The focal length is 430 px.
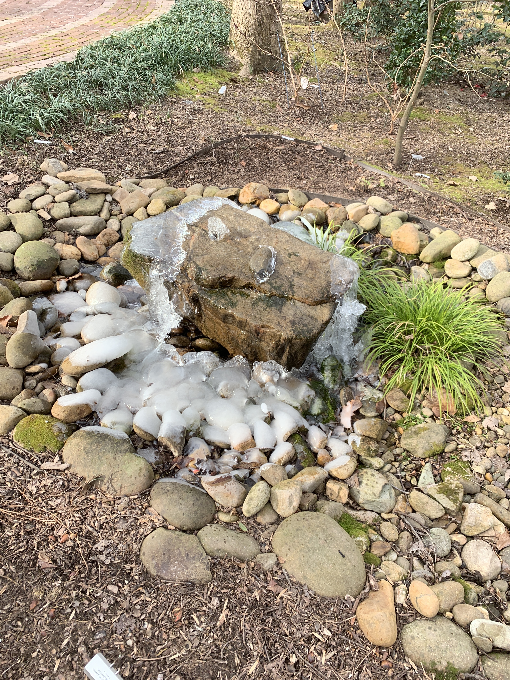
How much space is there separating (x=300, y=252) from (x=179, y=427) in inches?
49.7

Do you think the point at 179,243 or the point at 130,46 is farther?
the point at 130,46

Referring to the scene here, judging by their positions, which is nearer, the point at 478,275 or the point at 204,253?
the point at 204,253

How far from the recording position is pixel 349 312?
283 cm

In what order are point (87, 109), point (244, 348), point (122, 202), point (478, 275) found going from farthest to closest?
1. point (87, 109)
2. point (122, 202)
3. point (478, 275)
4. point (244, 348)

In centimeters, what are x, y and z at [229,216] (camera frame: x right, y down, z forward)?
(-16, -81, 283)

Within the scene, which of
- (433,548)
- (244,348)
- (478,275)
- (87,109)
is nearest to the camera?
(433,548)

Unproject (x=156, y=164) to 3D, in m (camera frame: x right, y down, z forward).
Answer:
(-0.98, -1.76, 4.34)

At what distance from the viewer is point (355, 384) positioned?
2826 millimetres

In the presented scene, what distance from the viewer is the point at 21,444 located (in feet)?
6.93

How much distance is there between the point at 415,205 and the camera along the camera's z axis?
3.84 metres

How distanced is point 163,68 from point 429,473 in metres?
5.55

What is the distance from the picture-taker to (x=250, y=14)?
5.93 m

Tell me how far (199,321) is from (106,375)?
0.64 metres

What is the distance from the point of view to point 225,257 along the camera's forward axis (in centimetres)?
256

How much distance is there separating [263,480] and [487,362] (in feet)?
5.48

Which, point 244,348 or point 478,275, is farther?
point 478,275

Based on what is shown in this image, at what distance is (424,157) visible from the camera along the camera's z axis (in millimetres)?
4672

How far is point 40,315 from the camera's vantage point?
2.83 metres

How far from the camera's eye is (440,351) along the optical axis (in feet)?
8.87

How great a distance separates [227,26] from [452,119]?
3738 millimetres

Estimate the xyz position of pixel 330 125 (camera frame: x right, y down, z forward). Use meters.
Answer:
(0.90, -2.53, 5.12)

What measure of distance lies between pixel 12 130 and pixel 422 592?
4782mm
